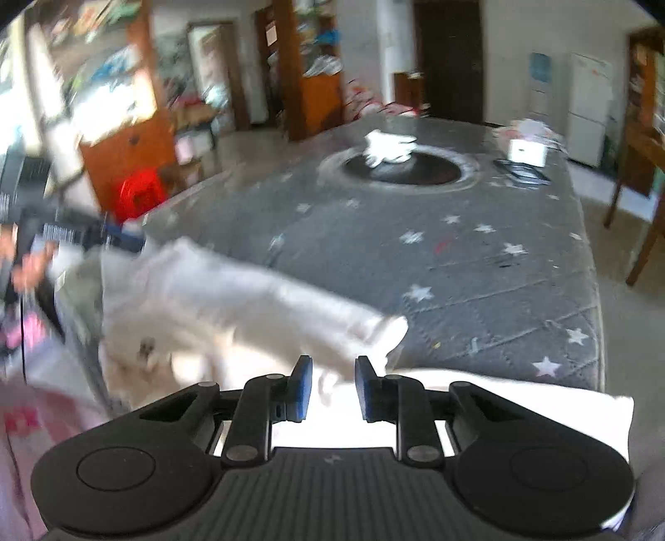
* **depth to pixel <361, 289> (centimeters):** 28
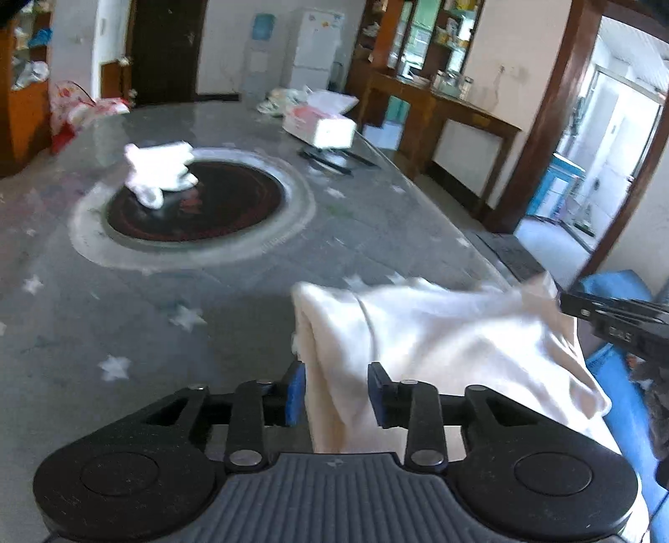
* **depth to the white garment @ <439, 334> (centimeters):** 21
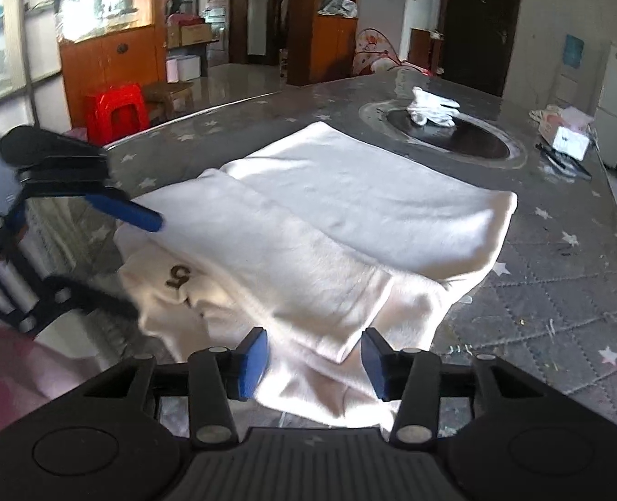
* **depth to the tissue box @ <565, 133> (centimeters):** 52
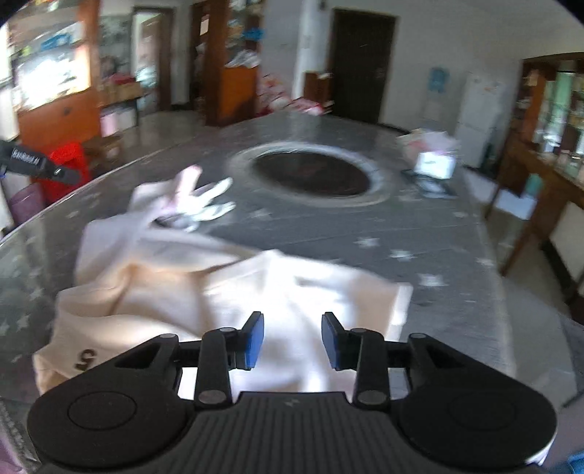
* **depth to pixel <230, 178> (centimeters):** 43
